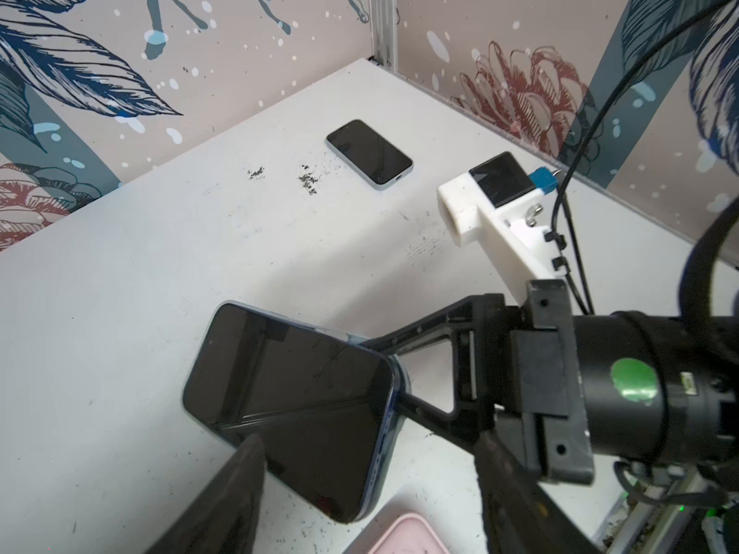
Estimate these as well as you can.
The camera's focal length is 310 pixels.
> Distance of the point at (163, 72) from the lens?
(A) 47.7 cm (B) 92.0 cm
A
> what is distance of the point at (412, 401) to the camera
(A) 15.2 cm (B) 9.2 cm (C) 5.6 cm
A
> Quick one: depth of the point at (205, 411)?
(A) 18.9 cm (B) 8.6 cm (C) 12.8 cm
A
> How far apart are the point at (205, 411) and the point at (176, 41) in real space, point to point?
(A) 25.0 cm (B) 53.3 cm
B
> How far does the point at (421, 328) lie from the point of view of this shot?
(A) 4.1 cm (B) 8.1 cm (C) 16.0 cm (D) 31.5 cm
C
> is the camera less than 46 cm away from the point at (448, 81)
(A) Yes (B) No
B
